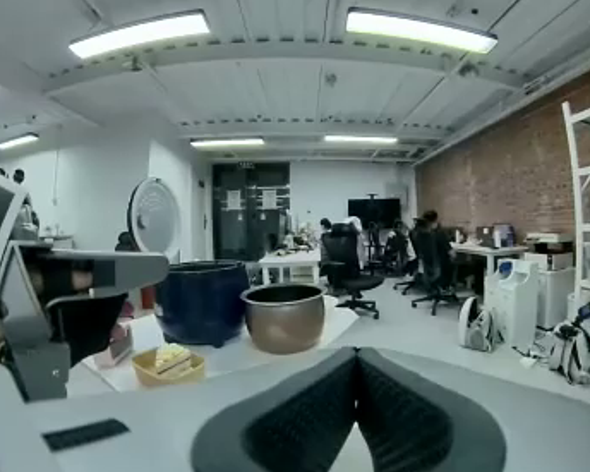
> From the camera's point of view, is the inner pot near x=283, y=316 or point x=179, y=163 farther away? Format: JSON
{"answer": "point x=179, y=163"}
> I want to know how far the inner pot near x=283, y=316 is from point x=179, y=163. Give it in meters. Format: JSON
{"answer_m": 4.66}
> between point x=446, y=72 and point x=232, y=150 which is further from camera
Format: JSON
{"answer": "point x=232, y=150"}
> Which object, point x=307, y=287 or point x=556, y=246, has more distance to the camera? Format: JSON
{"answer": "point x=556, y=246"}
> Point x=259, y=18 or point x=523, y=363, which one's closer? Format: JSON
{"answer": "point x=523, y=363"}
